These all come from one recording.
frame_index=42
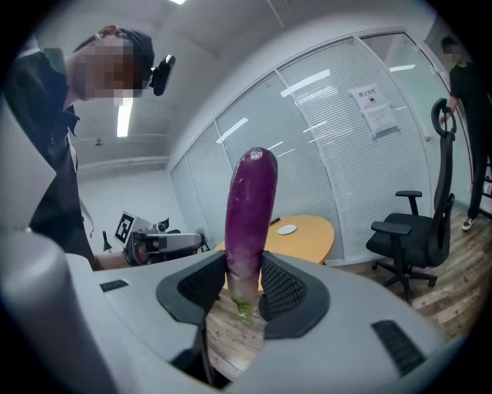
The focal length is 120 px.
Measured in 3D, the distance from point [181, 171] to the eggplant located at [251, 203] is 2.92 m.
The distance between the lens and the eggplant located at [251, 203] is 0.10 m.
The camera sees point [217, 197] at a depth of 1.93 m.
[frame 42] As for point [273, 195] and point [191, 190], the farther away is point [191, 190].
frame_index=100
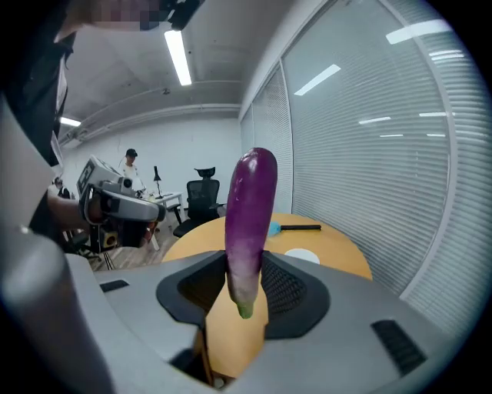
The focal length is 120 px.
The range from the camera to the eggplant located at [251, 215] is 0.10 m.
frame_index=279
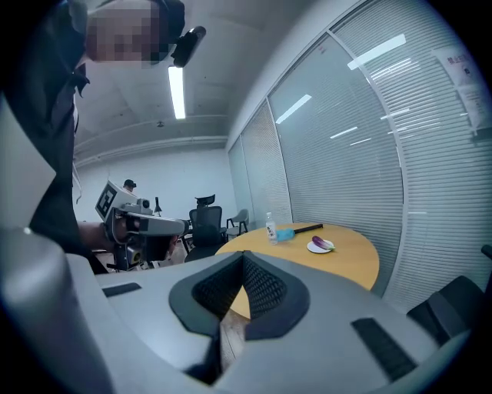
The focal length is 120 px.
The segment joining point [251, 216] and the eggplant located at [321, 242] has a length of 2.01 m.
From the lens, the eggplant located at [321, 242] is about 0.57 m away.
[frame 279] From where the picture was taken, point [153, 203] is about 2.70 m away.
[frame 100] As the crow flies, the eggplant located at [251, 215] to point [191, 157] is 3.35 m.
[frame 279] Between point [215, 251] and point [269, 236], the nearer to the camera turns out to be point [269, 236].
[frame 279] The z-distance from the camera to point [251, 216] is 2.55 m.
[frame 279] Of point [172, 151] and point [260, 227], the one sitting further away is point [172, 151].
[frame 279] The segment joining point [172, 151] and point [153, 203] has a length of 1.60 m.
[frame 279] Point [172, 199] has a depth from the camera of 2.89 m.
